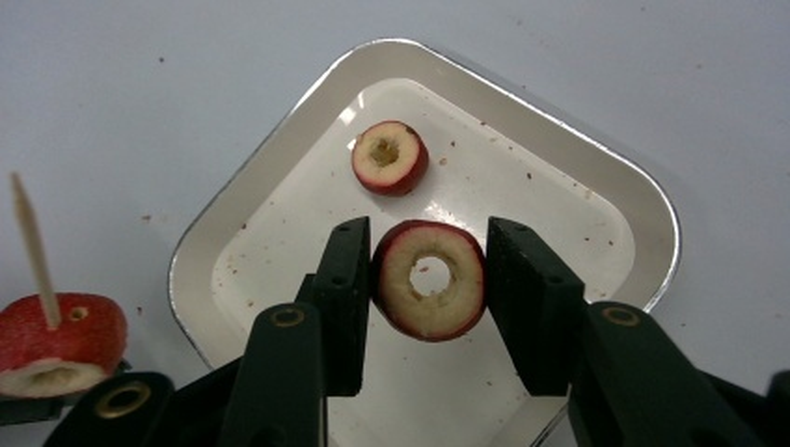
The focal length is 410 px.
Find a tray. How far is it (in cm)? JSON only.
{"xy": [522, 170], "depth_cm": 15.5}
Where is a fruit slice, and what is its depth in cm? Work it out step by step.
Location: (435, 315)
Opposite edges: (428, 222), (428, 339)
Size in the image = 339 − 222 = 117 px
Physical size ≈ 2.3 cm
Depth = focal length × physical size / size in the image = 410 × 2.3 / 117 = 8.1 cm
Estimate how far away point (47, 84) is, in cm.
26.8
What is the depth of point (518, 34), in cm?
17.6
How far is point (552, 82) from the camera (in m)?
0.17
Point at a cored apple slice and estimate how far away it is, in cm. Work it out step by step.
Location: (58, 360)
Opposite edges: (63, 293), (63, 393)
Size in the image = 393 − 293 = 100 px
Physical size ≈ 2.6 cm
Depth = focal length × physical size / size in the image = 410 × 2.6 / 100 = 10.7 cm
